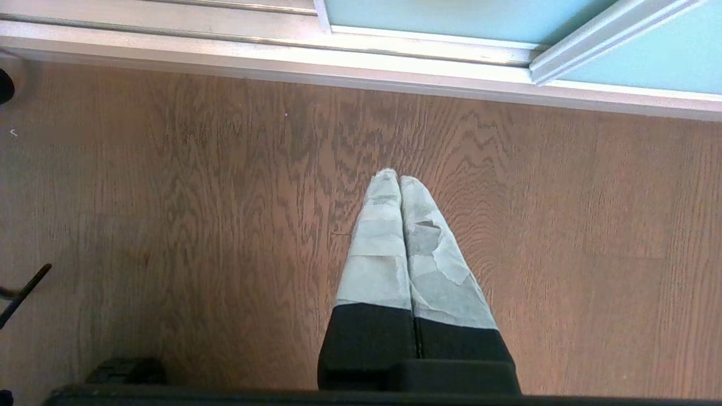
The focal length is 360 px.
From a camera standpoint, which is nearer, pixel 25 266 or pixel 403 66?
pixel 403 66

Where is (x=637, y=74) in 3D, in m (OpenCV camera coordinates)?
(0.308, -0.147, 0.401)

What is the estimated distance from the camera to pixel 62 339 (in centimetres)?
55.3

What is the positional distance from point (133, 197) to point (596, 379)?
77.7 centimetres

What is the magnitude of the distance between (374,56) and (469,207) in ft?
0.837

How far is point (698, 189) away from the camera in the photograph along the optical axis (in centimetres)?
55.1

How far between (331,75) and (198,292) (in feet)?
1.233

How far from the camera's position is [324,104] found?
53.0 cm

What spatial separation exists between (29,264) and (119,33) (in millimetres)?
375

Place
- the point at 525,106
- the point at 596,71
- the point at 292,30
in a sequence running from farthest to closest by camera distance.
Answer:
the point at 525,106, the point at 292,30, the point at 596,71

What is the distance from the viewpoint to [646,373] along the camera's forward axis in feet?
1.902

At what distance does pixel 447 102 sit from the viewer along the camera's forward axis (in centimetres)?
53.0

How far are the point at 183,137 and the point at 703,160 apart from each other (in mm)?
785

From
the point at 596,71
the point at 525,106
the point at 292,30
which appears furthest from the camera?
the point at 525,106

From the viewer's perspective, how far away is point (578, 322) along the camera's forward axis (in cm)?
56.6

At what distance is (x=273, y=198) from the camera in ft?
1.773

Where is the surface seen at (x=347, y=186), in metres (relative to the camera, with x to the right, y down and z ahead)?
(-0.022, -0.027, 0.540)

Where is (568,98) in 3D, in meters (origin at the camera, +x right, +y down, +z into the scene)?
(0.291, -0.150, 0.506)

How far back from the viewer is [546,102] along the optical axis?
523mm

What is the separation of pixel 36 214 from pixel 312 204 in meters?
0.413

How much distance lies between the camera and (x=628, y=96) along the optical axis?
1.514ft

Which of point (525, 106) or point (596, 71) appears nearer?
point (596, 71)

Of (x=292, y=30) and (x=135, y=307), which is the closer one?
(x=292, y=30)
